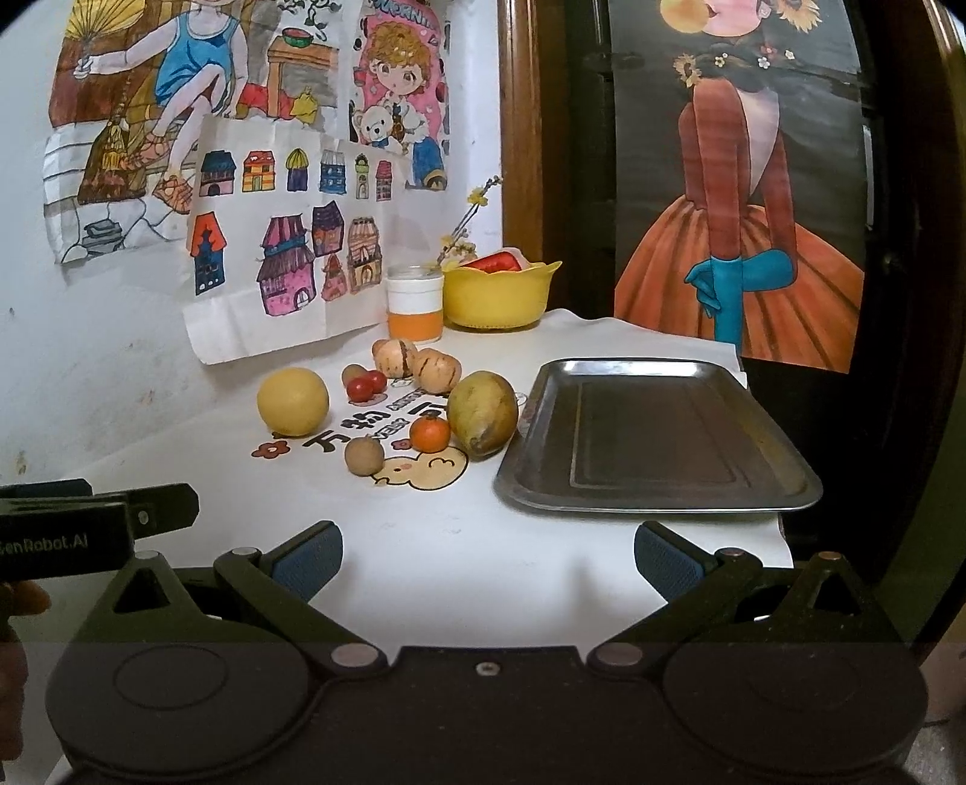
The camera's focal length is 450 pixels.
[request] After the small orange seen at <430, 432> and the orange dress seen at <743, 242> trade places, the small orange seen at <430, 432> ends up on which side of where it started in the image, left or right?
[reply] Right.
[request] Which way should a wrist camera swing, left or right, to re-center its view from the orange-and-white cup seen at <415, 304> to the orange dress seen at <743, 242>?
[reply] Right.
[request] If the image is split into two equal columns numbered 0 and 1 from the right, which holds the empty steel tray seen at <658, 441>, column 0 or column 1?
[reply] Column 0.
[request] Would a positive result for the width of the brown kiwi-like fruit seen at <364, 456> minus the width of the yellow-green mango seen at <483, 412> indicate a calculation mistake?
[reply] Yes.
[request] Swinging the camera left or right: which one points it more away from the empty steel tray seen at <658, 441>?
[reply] Left.
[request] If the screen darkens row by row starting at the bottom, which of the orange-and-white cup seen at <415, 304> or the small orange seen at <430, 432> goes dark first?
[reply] The small orange.
